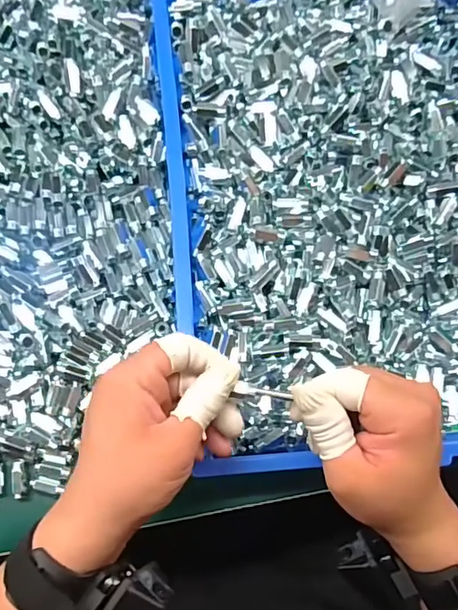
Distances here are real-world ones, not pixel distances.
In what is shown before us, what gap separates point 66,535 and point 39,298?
207mm

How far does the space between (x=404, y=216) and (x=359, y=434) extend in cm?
19.8

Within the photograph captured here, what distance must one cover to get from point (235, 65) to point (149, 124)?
0.085m

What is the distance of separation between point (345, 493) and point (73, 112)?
375 mm

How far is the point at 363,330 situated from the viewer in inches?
15.99

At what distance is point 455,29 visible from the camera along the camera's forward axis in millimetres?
496

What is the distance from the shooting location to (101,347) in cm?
40.1

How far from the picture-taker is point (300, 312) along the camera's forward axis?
392 mm

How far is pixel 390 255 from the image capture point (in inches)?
16.79

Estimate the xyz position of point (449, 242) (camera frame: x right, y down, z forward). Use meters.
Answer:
(0.175, -0.044, 0.429)

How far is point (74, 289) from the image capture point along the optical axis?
42.2 centimetres

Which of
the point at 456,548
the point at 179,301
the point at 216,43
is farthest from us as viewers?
the point at 216,43

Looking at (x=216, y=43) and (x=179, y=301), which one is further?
(x=216, y=43)

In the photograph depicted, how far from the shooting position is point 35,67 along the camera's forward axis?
0.480m

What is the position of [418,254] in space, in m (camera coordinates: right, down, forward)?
(0.150, -0.035, 0.423)

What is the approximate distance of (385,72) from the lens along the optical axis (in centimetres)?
46.8

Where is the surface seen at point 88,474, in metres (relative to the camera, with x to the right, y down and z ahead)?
(-0.077, 0.095, 0.272)

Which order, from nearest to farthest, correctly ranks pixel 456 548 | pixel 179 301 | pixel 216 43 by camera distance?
pixel 456 548 → pixel 179 301 → pixel 216 43

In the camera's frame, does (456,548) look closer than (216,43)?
Yes

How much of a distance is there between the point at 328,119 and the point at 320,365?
7.76 inches

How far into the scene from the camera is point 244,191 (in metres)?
0.428

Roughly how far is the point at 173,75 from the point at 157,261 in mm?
152
